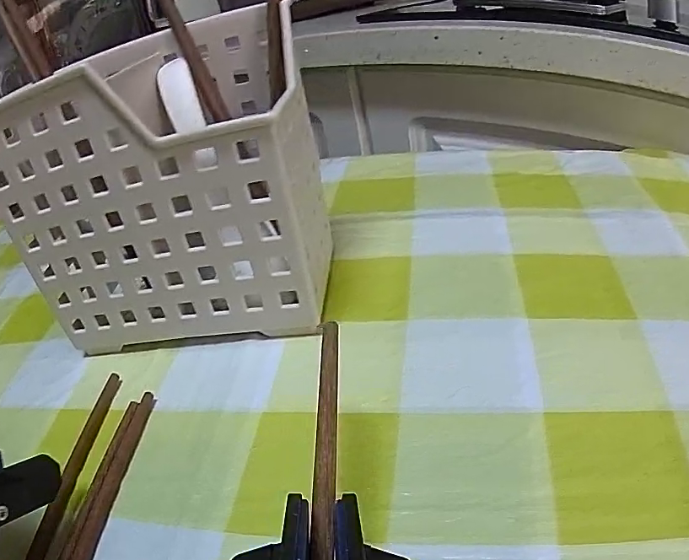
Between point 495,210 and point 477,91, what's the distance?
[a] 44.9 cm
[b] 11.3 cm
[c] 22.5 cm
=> [c] 22.5 cm
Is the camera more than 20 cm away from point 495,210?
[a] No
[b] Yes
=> [b] Yes
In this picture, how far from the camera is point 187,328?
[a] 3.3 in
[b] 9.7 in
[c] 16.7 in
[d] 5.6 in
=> [b] 9.7 in
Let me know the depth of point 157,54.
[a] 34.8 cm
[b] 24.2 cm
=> [b] 24.2 cm
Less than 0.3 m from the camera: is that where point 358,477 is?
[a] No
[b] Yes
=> [b] Yes
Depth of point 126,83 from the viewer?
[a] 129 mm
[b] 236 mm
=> [b] 236 mm
